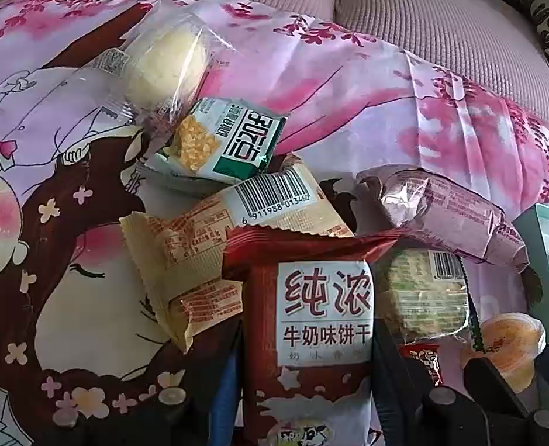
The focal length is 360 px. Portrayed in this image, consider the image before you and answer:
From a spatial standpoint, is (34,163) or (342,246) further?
(34,163)

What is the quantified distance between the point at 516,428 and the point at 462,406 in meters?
0.02

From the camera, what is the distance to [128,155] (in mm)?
192

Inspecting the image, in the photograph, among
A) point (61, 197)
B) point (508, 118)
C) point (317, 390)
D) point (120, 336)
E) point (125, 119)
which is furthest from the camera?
point (508, 118)

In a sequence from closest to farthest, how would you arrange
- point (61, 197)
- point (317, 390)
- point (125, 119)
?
point (317, 390) → point (61, 197) → point (125, 119)

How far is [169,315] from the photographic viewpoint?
0.14 meters

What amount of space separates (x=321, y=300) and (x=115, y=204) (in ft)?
0.42

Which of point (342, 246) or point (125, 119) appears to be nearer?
point (342, 246)

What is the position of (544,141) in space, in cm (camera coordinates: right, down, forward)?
(29.5, -9.5, 30.9)

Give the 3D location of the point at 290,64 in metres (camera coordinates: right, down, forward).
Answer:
(0.011, -0.126, 0.265)

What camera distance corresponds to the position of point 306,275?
104mm

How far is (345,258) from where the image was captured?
10.8cm

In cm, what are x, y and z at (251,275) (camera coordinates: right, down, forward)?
(-0.7, 1.5, 10.4)

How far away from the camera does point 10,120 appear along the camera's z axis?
0.18 metres

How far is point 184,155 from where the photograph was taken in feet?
0.56

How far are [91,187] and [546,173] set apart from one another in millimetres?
382

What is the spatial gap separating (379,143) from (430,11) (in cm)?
34.3

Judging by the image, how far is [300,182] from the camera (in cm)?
16.0

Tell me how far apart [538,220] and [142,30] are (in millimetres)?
282

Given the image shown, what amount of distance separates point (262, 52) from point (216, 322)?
0.21 m

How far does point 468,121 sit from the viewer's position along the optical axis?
284mm

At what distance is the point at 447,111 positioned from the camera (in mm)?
284

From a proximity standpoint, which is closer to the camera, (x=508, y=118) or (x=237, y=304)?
(x=237, y=304)
